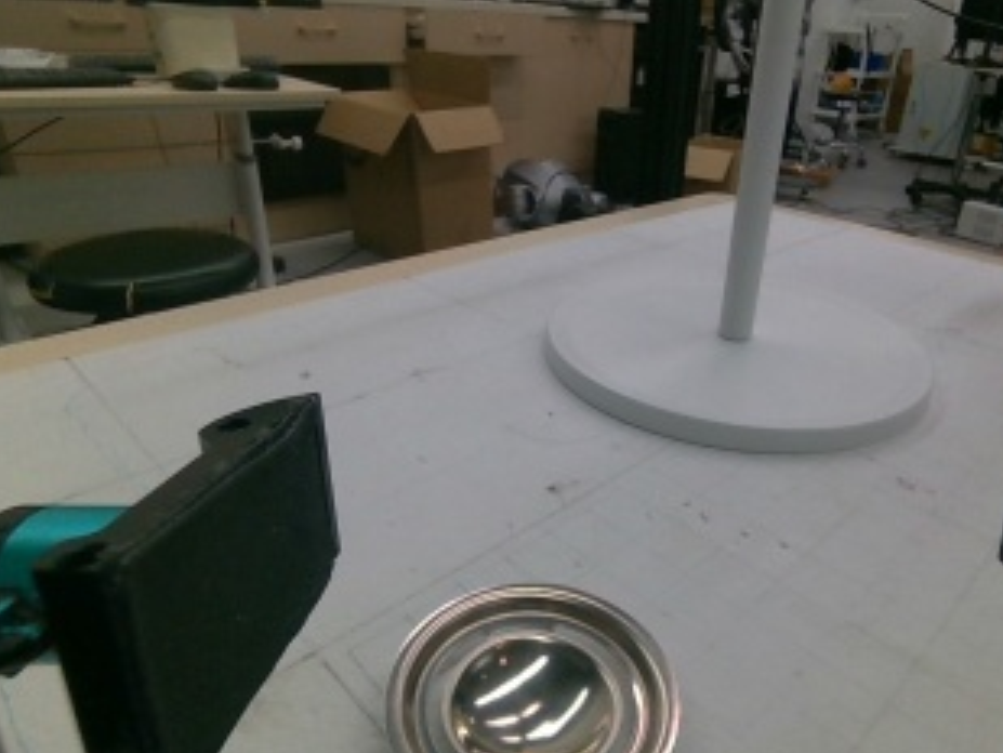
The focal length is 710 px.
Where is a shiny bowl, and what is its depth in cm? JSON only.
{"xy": [533, 692], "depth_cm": 18.5}
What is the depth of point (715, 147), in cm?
260.1
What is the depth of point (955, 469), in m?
0.305
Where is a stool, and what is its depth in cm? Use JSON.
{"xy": [124, 274], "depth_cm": 102.0}
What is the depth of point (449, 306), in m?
0.441
